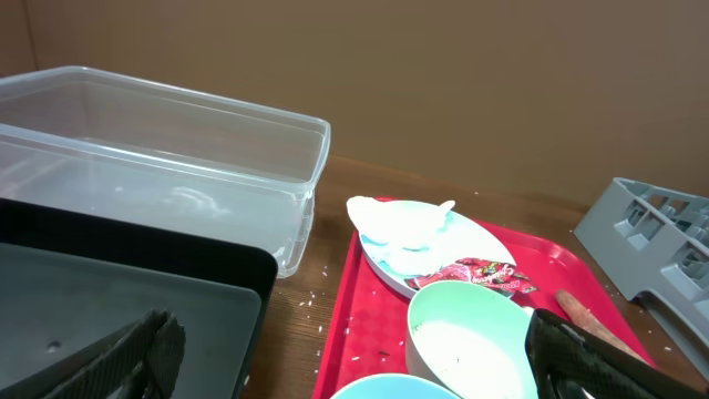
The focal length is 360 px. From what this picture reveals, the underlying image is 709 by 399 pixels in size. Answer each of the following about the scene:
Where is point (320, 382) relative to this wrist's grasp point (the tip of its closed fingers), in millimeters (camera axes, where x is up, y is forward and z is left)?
(-93, 154, 23)

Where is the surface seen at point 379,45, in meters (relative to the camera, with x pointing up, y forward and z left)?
(0.232, 0.536, -0.037)

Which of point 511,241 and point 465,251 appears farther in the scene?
point 511,241

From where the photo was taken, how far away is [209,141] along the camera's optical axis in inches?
18.05

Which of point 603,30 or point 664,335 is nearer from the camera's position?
point 664,335

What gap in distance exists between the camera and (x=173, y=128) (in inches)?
17.76

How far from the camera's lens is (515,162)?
613 millimetres

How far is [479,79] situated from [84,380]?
587 millimetres

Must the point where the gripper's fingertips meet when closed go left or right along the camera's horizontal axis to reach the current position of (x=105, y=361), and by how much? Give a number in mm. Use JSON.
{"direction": "left", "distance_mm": 46}

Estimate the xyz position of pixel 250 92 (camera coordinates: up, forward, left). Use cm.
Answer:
(17.5, 58.0, 16.8)

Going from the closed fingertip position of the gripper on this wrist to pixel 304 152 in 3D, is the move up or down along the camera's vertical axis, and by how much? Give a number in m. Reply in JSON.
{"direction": "up", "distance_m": 0.095}

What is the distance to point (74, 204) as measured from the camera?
0.321 metres

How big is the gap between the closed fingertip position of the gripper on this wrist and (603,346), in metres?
0.056

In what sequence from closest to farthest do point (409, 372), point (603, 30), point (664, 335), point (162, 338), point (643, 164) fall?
point (162, 338) < point (409, 372) < point (664, 335) < point (603, 30) < point (643, 164)

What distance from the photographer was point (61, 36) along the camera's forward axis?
0.555 metres

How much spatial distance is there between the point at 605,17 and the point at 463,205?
332mm

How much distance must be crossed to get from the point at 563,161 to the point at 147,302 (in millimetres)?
630

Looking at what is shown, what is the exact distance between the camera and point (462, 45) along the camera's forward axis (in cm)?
53.1

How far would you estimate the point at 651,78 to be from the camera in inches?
21.27

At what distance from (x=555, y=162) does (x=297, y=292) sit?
0.505 metres

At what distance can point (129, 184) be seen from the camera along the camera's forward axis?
0.297 metres

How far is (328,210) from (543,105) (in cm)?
38.4

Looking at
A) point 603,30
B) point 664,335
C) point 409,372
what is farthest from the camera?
point 603,30

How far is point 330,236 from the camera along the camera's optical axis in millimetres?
419

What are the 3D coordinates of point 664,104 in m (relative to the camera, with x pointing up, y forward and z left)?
(0.151, 0.558, -0.485)

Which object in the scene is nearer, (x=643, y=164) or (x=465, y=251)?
(x=465, y=251)

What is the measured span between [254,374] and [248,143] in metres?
0.288
